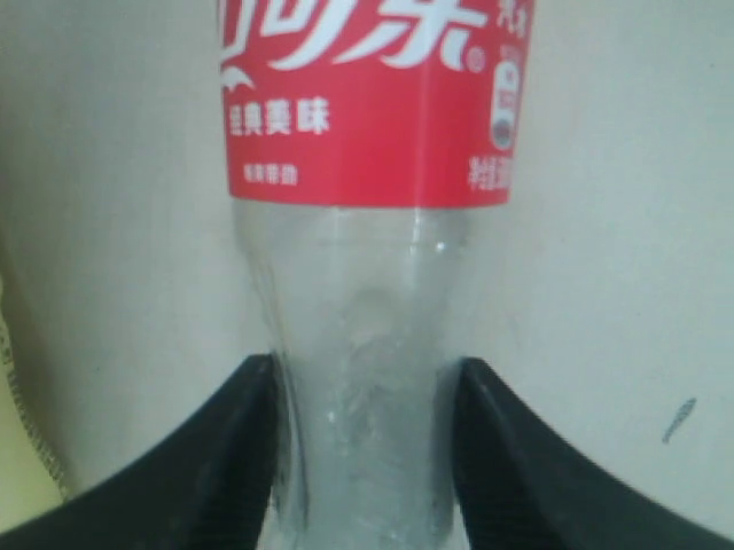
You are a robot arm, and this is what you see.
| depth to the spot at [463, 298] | 14.9 cm. |
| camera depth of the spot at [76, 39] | 16.1 cm. |
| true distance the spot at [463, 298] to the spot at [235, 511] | 8.2 cm. |
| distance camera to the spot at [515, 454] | 8.1 cm. |
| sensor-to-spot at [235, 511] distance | 8.6 cm. |
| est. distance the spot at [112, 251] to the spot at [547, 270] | 12.4 cm. |
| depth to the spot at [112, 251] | 16.8 cm. |
